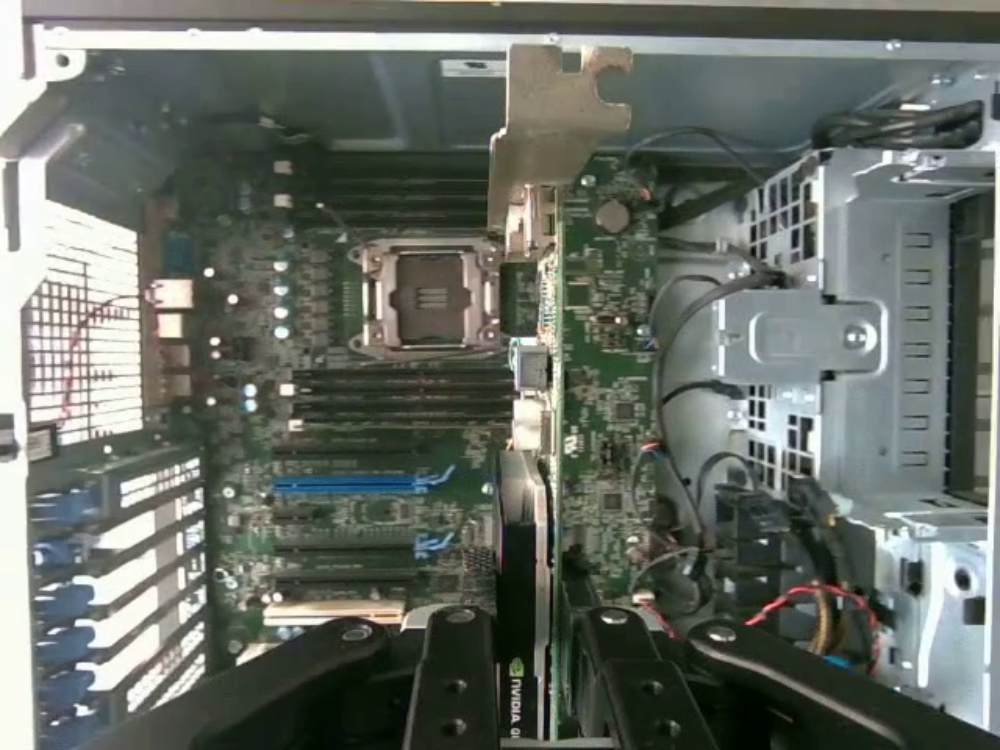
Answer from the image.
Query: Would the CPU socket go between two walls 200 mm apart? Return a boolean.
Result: true
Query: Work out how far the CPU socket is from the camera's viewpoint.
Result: roughly 384 mm
